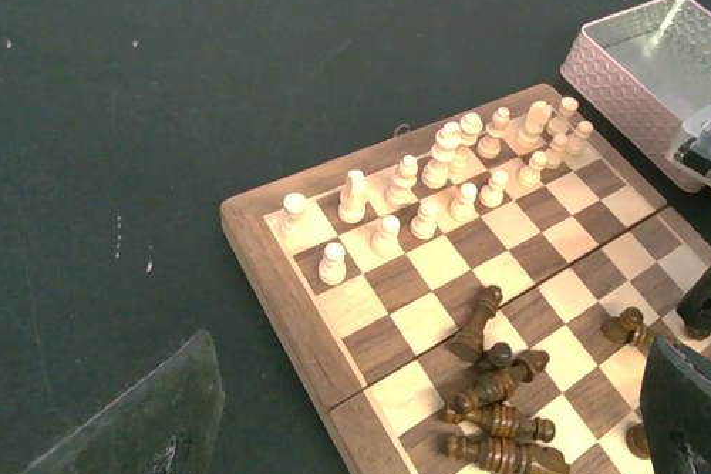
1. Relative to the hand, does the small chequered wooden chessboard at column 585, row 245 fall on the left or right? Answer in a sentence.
The side of the gripper that the small chequered wooden chessboard at column 585, row 245 is on is the right.
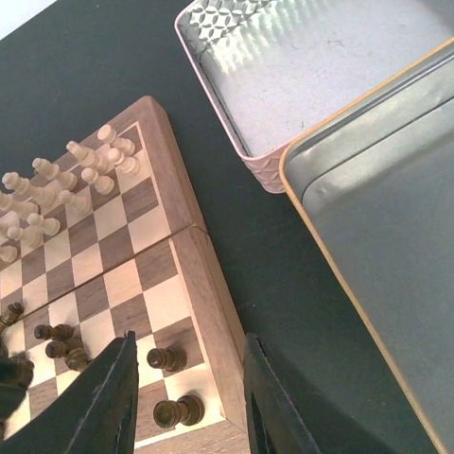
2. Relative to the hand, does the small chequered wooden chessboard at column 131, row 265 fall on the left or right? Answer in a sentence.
The side of the gripper that the small chequered wooden chessboard at column 131, row 265 is on is the left.
